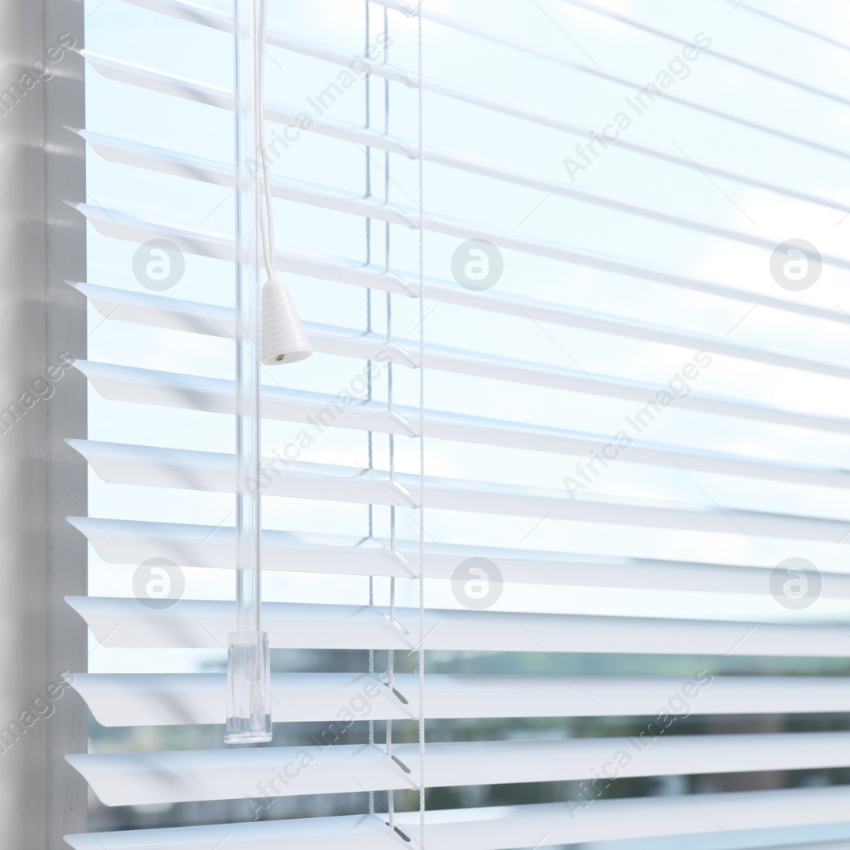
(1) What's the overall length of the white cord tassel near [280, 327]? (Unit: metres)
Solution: 0.032 m
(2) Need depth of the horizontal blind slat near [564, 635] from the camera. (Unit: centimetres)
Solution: 73.2 cm
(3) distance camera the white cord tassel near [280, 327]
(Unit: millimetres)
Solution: 618 mm
